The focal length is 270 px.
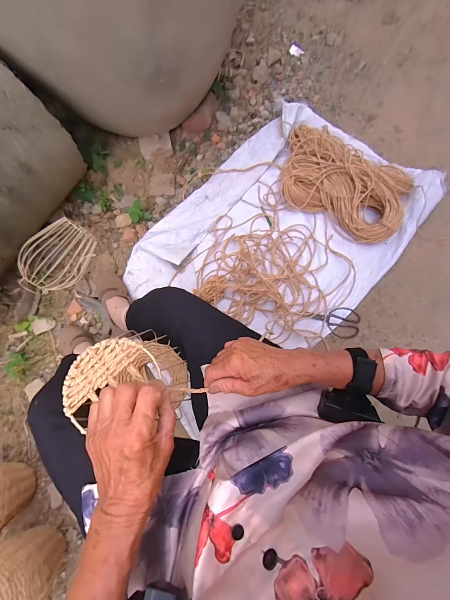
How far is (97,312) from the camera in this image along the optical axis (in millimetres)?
909

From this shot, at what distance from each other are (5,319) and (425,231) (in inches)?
63.13

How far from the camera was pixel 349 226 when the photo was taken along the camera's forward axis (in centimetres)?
97.3

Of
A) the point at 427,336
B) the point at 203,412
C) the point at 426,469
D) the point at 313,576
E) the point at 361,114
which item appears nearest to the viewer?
the point at 313,576

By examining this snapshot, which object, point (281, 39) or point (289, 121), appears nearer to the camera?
point (289, 121)

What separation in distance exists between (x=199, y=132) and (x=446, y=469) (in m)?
1.232

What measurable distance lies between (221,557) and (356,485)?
0.467 ft

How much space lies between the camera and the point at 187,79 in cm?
80.7

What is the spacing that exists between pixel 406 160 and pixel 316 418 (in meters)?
1.250

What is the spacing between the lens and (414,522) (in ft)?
0.564

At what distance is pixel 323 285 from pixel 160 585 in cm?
84.7

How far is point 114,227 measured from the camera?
1.016m

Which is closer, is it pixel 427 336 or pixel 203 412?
pixel 203 412

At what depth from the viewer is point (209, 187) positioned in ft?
3.284

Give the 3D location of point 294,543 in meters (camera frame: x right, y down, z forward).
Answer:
(0.052, 0.179, 0.196)

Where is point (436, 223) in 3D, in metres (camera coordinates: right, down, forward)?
(0.803, -0.291, 1.010)

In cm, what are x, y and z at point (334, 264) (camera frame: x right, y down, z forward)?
(39.4, -12.9, 95.7)

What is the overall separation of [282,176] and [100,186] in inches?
27.70

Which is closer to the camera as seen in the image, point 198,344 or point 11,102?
point 198,344

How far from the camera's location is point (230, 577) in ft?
0.673

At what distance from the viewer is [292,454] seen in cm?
27.5

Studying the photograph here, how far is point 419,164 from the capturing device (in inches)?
43.57

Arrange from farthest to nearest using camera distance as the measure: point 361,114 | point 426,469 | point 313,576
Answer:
point 361,114, point 426,469, point 313,576
